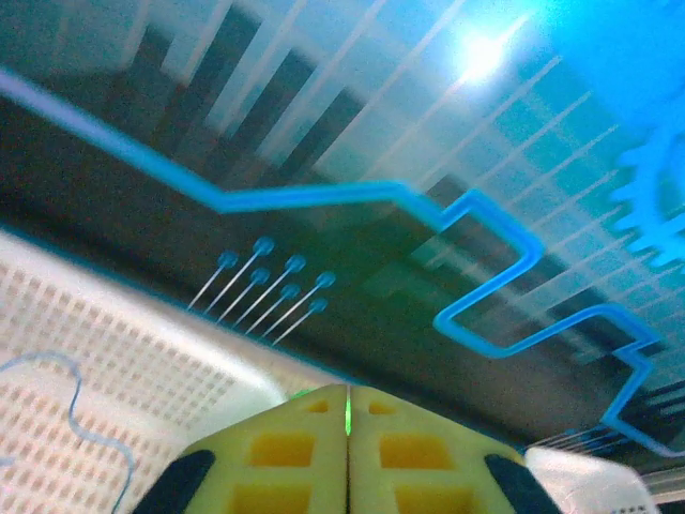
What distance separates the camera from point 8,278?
0.934 feet

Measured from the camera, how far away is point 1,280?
11.22 inches

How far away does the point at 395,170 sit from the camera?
335 mm

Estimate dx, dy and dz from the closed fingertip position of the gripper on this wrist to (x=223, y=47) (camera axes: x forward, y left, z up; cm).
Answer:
(18.0, 8.0, 17.2)

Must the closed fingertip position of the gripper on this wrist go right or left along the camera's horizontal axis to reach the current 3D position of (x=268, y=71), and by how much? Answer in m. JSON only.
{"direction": "left", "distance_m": 0.052}

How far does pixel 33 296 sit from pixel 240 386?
0.163 meters

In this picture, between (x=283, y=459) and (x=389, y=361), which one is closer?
(x=283, y=459)

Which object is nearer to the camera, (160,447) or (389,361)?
(160,447)

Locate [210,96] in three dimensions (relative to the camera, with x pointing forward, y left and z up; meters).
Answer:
(0.297, 0.095, 0.114)

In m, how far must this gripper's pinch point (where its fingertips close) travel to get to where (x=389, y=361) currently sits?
0.454

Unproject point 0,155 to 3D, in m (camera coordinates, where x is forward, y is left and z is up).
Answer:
(0.339, 0.281, 0.083)

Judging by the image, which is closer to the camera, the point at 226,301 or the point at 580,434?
the point at 226,301

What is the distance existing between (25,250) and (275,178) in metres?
0.183

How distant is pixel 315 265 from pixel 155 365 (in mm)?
167

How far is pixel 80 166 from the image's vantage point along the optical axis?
1.126 ft

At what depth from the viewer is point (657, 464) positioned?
743 mm

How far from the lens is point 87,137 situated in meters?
0.323

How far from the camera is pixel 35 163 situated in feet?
1.124

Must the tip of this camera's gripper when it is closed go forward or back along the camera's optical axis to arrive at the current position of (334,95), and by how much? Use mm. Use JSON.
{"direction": "forward", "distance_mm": 200}

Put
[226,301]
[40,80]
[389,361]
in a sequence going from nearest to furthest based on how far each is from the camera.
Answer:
[40,80] < [226,301] < [389,361]

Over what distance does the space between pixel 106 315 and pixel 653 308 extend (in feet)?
1.731

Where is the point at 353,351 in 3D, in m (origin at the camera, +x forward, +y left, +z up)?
(0.521, -0.014, -0.119)

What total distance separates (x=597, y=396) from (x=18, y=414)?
666 mm

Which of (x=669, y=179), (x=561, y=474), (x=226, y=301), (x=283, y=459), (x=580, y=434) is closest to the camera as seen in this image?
(x=283, y=459)

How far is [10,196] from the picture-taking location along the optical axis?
0.369 meters

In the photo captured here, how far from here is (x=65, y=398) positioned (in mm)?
329

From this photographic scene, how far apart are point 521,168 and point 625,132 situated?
0.075 meters
